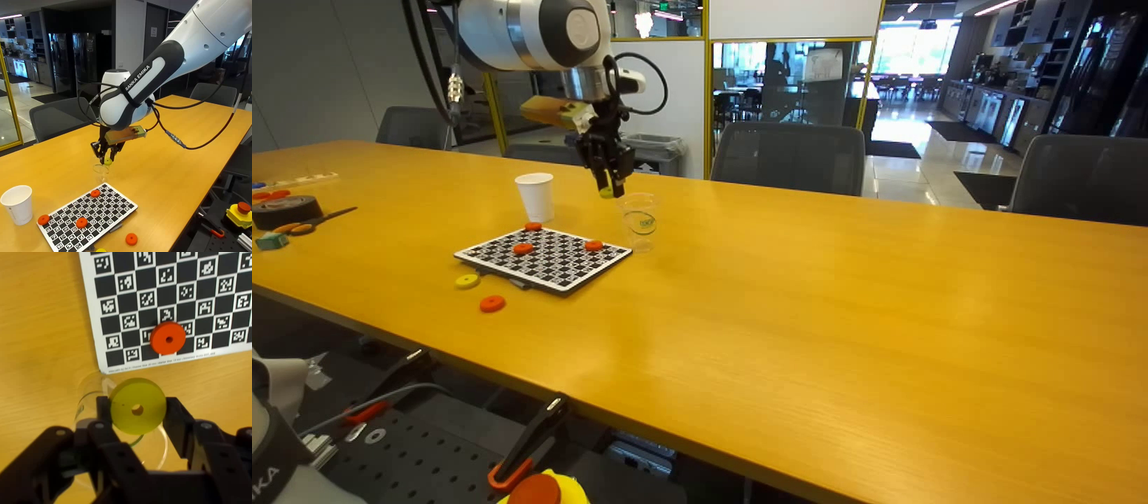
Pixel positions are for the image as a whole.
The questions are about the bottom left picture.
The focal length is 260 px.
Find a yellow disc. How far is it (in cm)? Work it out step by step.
Position in the image: (139, 393)
Edge pixels: (135, 377), (141, 435)
Size in pixels = √((141 − 135)² + (435 − 377)²) = 58 px
Real size ≈ 3.8 cm
Distance = focal length × real size ÷ size in pixels = 260 × 3.8 ÷ 58 = 17.0 cm
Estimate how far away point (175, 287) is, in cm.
25.9
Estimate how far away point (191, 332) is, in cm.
28.5
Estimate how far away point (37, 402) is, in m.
0.32
